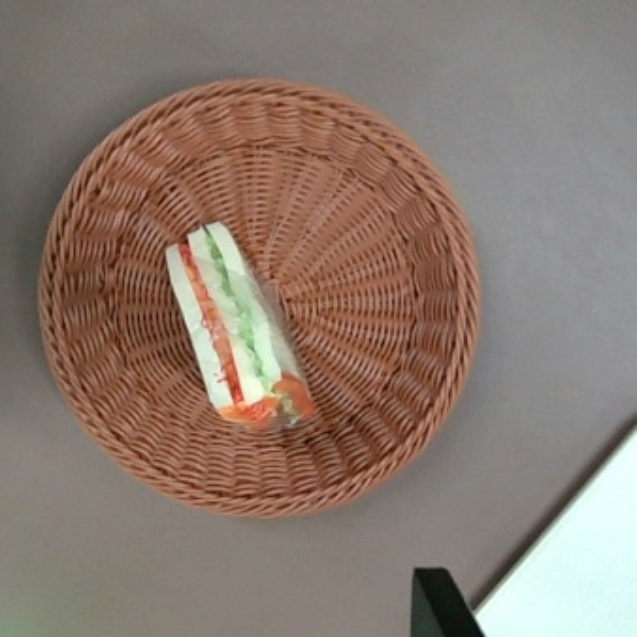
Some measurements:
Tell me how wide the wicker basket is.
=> 11.4 inches
